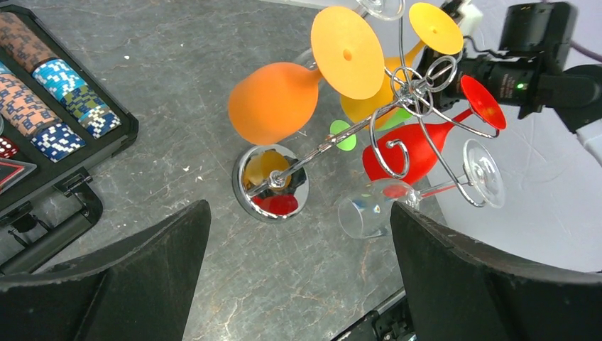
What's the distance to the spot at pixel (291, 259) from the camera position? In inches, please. 20.9 inches
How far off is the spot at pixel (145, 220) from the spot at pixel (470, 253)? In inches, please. 17.3 inches
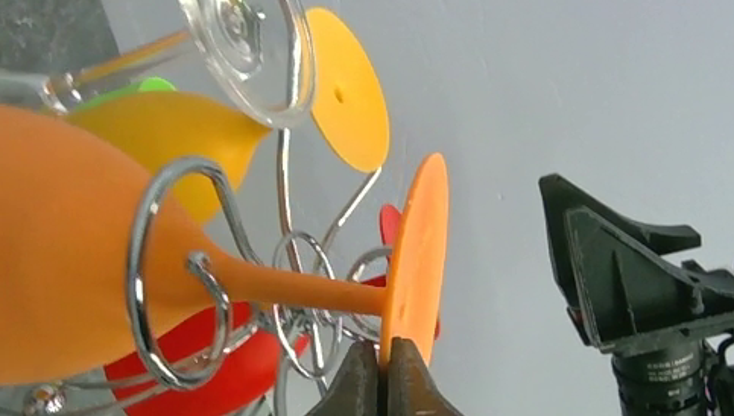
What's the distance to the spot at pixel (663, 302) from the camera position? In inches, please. 14.5 inches
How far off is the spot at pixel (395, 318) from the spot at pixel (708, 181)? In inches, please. 25.9 inches
